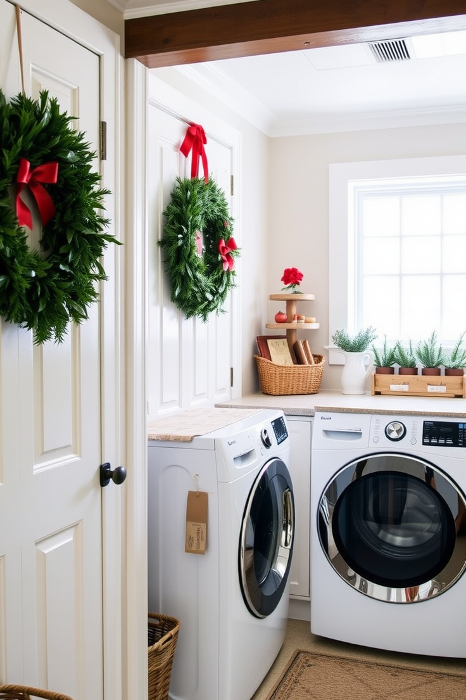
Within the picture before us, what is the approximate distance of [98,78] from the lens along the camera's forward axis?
1.96 meters

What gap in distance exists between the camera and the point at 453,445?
2.87m

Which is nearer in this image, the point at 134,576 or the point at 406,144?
the point at 134,576

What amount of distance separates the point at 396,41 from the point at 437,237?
1281mm

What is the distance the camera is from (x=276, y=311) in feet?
13.3

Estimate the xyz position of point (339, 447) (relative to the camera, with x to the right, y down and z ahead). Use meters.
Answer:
(0.44, 0.41, 3.03)

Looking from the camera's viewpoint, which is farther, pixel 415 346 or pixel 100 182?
pixel 415 346

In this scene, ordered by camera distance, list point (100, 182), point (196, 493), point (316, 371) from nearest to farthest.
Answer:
1. point (100, 182)
2. point (196, 493)
3. point (316, 371)

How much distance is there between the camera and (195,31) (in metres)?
2.04

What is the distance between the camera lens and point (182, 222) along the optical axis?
276 centimetres

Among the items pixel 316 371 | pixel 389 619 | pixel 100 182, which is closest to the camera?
pixel 100 182

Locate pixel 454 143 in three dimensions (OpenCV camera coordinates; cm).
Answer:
(112, -104, 366)

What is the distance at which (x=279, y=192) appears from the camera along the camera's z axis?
3992mm

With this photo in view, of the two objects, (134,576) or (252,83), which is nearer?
(134,576)

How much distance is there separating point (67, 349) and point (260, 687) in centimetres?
163

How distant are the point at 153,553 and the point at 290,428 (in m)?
0.97

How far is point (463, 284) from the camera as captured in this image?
3756 mm

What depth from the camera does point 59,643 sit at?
1.80m

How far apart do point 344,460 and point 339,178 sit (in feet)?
5.24

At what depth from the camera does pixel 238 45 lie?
202 centimetres

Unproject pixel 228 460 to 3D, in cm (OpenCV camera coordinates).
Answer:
(-2, 36, 235)

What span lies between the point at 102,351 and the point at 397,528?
1.57 metres

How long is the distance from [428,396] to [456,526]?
77cm
